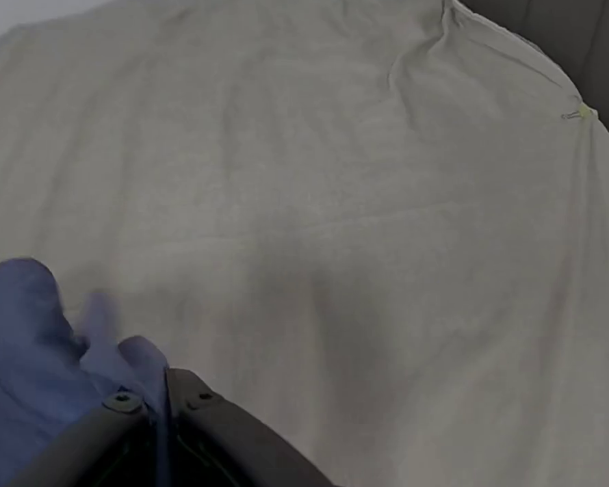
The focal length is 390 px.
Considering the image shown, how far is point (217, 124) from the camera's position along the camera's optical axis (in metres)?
0.394

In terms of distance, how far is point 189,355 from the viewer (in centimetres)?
25.2

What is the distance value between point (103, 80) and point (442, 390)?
1.714 ft

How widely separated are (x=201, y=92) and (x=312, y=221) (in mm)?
228

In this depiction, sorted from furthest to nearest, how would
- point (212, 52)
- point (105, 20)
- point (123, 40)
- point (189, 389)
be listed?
point (105, 20) > point (123, 40) > point (212, 52) > point (189, 389)

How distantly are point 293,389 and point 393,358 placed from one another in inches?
2.85

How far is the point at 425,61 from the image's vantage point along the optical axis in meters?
0.504

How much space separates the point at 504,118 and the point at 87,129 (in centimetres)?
50.0

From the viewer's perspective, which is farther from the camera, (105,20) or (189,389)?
(105,20)

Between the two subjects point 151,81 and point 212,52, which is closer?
point 151,81

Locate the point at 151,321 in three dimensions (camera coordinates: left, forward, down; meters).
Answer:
(0.107, 0.261, 0.058)

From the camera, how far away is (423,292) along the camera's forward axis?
298mm

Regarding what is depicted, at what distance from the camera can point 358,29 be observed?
56.8cm

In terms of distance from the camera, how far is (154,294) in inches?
10.75

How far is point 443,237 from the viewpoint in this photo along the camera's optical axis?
0.331 metres

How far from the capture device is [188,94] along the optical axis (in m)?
0.427

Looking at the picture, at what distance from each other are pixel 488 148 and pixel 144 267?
0.371m

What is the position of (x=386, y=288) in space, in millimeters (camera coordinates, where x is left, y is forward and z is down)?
(-64, 298, 34)

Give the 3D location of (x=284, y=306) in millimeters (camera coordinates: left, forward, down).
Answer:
(13, 282, 45)

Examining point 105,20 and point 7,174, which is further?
point 105,20

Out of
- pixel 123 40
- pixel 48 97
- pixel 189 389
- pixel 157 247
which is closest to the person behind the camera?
pixel 189 389

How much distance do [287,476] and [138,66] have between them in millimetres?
547

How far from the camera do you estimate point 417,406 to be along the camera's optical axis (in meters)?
0.248
